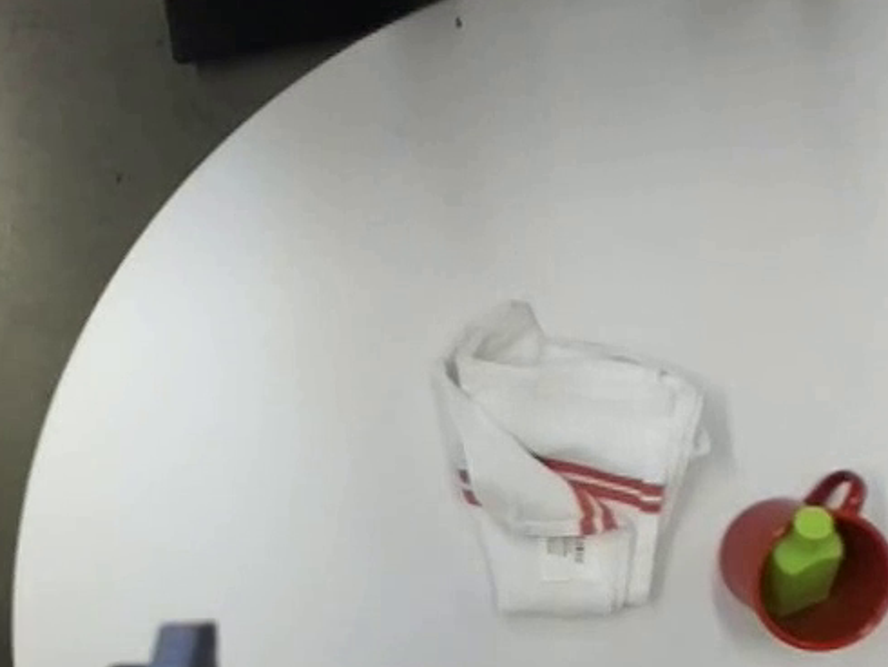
* **depth at the striped towel @ (613,405) (cm):** 84.4
* **the round white table @ (287,423) z distance from camera (cm):** 87.9
* **the striped towel @ (613,405) span across (cm):** 15.9
* **distance camera to the red mug @ (747,551) (cm):** 86.7
